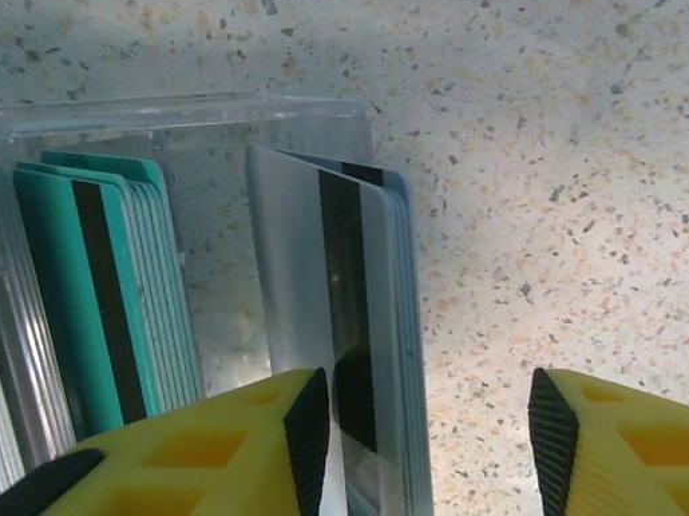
Operator: Identify whether the credit cards at <101, 274> is left or right of the gripper in the image.
A) right
B) left
Robot: B
Operator: How far does the grey striped card at <343, 274> sit to either side of the jaws? Give it in millimeters.
Robot: 16 millimeters left.
Operator: In the image, to point at the grey striped card at <343, 274>, up or down for the end effector?
A) down
B) up
Robot: B
Operator: How far in front of the end effector tip, along its axis, is the grey striped card at <343, 274>? Give it in millimeters.
Robot: 12 millimeters.
